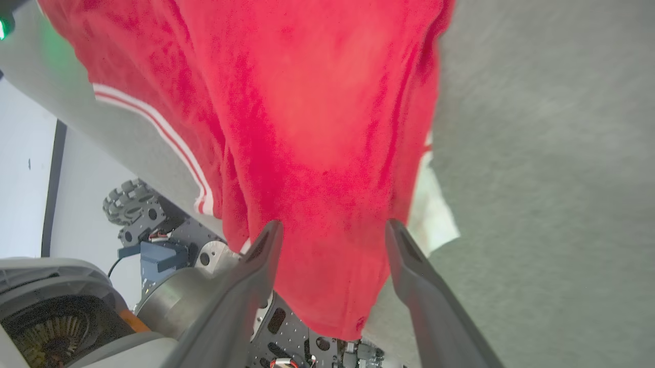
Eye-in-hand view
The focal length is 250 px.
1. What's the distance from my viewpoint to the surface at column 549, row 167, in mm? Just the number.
112
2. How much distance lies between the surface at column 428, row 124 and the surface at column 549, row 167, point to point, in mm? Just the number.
57
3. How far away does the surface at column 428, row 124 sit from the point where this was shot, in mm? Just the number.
125
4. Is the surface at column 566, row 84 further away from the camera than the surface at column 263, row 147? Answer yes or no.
No.
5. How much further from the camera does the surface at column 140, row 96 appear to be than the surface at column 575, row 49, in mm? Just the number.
99
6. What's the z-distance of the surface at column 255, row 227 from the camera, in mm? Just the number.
168
